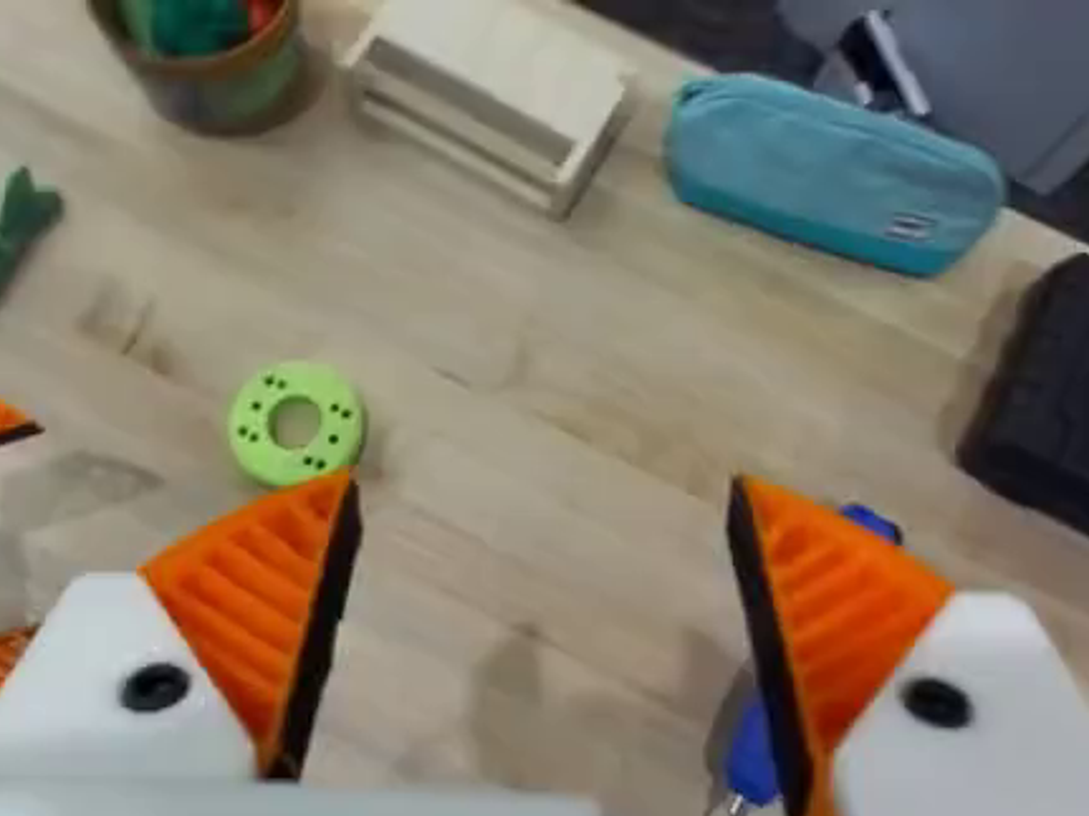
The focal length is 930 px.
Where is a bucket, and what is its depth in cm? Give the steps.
Position in the image: (221, 92)
Endpoints: (127, 66), (301, 66)
Span in the image = 301 - 127 = 174 px
Real span ≈ 11.7 cm
Distance from the camera = focal length × real span / span in the image = 930 × 11.7 / 174 = 62.5 cm
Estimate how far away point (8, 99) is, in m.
0.688
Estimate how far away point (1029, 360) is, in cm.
61.6
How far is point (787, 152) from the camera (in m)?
0.632
